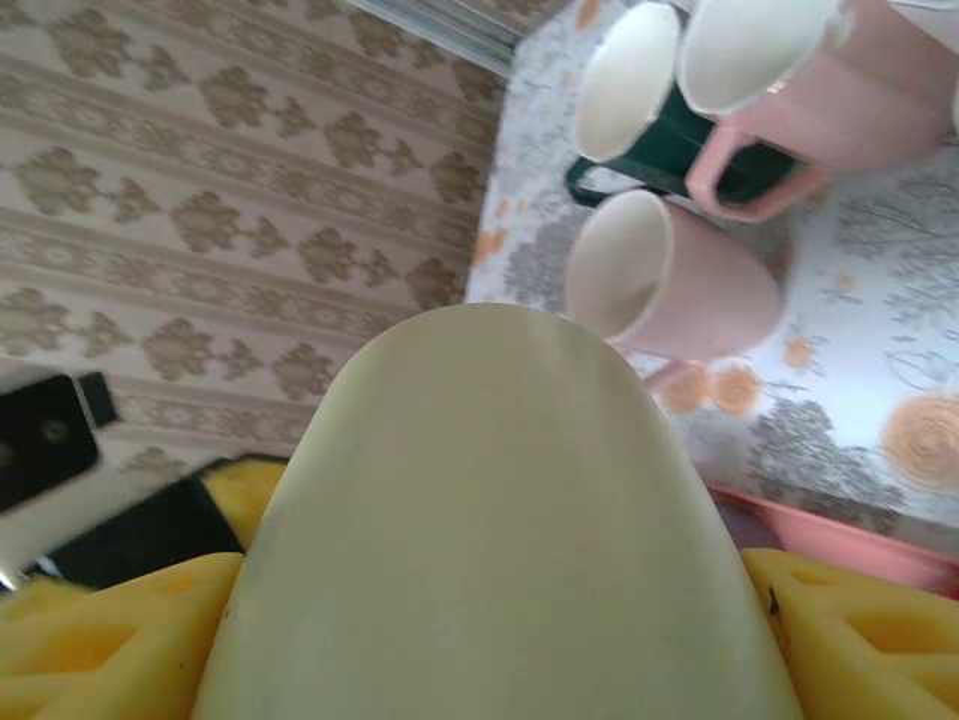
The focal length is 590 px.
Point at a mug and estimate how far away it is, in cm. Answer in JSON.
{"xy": [700, 291], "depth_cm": 28.1}
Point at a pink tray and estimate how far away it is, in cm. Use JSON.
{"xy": [827, 540], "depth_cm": 27.4}
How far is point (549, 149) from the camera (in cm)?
59.1
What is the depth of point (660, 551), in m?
0.07
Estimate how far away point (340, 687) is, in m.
0.06
